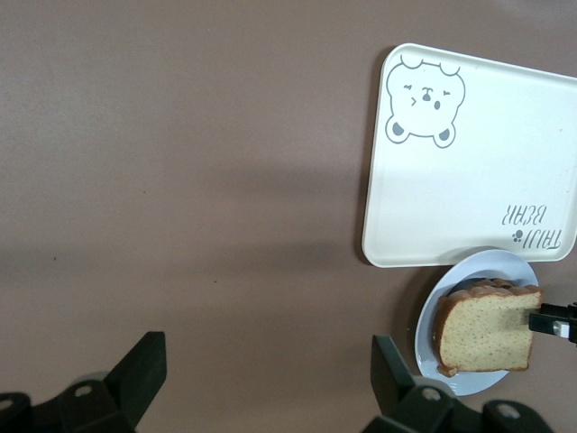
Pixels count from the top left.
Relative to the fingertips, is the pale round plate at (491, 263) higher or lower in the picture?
higher
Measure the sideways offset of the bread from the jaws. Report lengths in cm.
right by 25.4
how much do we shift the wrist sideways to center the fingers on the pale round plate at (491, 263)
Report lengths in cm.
right by 28.7
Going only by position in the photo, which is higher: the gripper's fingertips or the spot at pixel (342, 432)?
the gripper's fingertips
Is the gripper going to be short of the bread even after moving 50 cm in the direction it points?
nope
